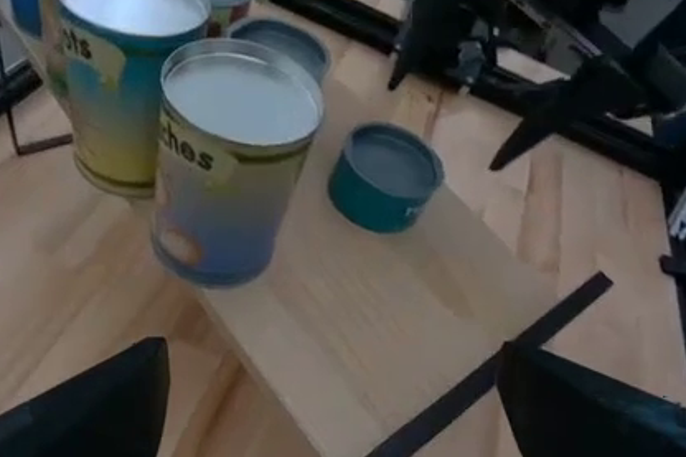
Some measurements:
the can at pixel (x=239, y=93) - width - 6.1 cm
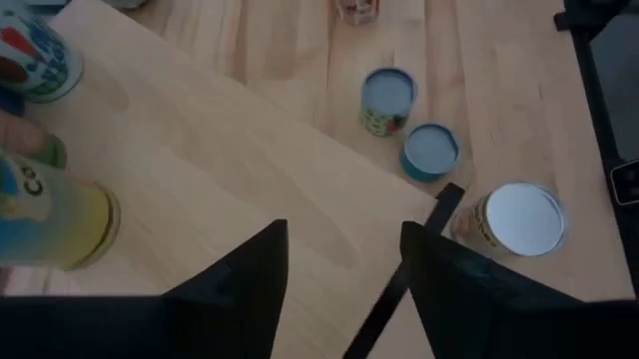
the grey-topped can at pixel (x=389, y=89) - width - 5.9 cm
